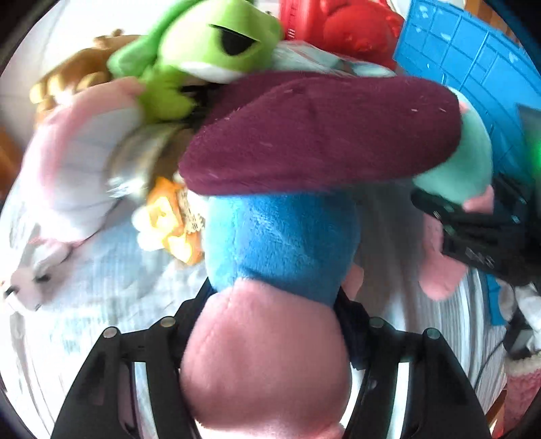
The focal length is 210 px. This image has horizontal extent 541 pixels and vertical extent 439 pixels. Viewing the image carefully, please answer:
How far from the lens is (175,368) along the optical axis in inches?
2.11

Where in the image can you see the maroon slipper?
(321, 135)

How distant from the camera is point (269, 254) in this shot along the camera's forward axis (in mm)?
84

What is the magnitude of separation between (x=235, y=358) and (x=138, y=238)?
18.2cm

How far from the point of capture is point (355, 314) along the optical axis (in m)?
0.081

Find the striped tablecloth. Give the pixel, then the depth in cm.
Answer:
[101,287], 16.1 cm

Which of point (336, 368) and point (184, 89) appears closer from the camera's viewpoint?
point (336, 368)

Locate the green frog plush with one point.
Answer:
[210, 44]

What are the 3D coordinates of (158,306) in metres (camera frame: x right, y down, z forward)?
(-0.103, 0.071, 0.162)

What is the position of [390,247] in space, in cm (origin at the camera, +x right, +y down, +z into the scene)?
(13.0, 2.0, 19.7)

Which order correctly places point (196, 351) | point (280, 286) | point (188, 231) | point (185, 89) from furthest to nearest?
point (185, 89) > point (188, 231) > point (280, 286) > point (196, 351)

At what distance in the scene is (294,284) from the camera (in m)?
0.082

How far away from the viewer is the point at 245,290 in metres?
0.079

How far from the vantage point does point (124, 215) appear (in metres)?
0.194

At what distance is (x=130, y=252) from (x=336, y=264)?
19.8 cm

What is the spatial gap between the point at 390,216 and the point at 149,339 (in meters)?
0.248

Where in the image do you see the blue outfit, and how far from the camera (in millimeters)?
(281, 243), 84 millimeters

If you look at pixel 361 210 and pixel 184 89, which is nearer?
pixel 184 89

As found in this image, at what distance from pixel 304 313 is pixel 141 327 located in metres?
0.165

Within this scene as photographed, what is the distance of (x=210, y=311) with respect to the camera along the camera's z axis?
3.01 inches

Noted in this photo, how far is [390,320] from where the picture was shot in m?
0.166
